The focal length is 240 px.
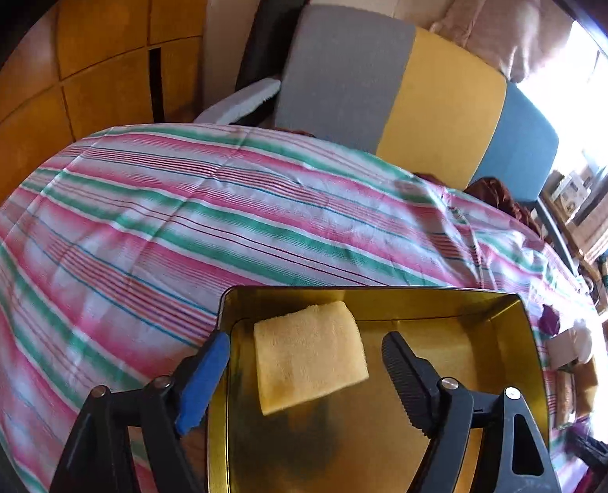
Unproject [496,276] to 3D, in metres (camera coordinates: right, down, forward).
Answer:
(0.275, 0.036, 0.261)

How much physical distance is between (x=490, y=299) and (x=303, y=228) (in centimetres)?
19.9

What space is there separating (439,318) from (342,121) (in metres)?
0.727

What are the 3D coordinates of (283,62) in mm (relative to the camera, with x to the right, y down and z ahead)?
(-74, -669, 681)

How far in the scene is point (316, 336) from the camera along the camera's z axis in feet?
0.450

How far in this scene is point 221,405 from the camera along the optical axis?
119 millimetres

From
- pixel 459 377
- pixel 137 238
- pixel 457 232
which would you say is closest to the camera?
pixel 459 377

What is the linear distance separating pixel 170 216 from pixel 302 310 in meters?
0.176

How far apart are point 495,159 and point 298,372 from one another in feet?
3.178

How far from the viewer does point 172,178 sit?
263mm

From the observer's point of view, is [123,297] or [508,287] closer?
[123,297]

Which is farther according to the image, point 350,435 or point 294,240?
point 294,240

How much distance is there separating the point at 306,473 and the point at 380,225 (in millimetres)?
252

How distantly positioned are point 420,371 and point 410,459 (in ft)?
0.421

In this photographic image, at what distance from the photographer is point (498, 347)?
6.98 inches

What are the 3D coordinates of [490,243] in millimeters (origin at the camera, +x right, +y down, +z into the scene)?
(285, -12, 289)

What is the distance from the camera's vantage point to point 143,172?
26.6 cm

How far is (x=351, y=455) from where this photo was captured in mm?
118

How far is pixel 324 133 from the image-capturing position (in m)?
0.770

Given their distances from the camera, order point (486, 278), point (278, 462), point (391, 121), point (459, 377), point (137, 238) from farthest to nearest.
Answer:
1. point (391, 121)
2. point (486, 278)
3. point (137, 238)
4. point (459, 377)
5. point (278, 462)

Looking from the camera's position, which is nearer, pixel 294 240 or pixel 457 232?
pixel 294 240

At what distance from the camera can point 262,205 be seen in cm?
25.4

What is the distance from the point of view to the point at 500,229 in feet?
1.090
